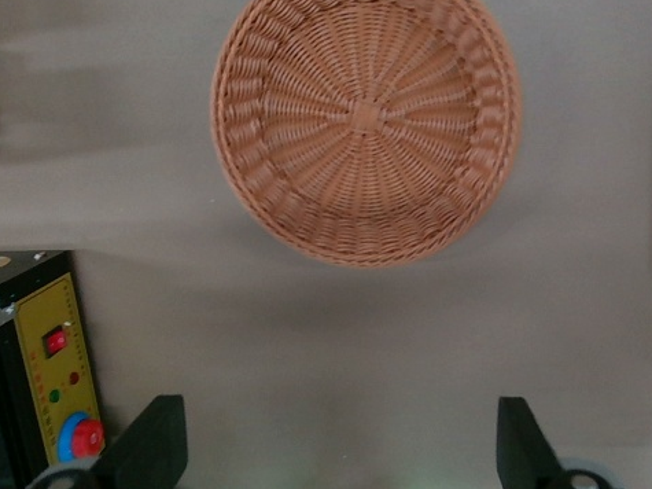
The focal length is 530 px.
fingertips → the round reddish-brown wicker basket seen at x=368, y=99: 42.3 cm
